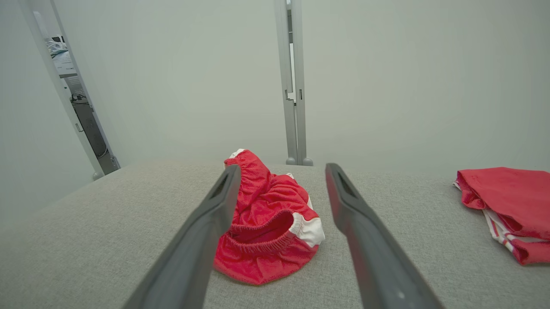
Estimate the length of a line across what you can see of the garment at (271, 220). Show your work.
Physical span: about 13.4 cm
Endpoints: (265, 283), (276, 175)
Apparent span = sqrt((276 - 265)^2 + (283 - 175)^2) = 109 px
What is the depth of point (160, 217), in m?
0.361
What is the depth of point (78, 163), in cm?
85.5
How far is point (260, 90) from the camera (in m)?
0.778
